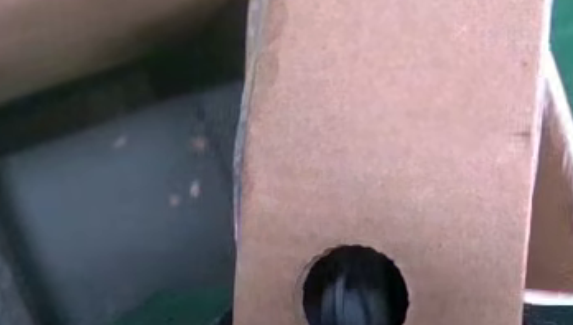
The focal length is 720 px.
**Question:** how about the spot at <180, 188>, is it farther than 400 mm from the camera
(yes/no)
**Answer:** Yes.

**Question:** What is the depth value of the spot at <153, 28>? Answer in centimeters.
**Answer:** 54.5 cm.

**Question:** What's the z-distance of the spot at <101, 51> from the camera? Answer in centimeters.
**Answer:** 54.9 cm.

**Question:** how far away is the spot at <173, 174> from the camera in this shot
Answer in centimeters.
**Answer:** 59.7 cm.

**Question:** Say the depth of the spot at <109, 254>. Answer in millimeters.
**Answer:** 581 mm.

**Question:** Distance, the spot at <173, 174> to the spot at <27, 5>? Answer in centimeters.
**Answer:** 21.9 cm.

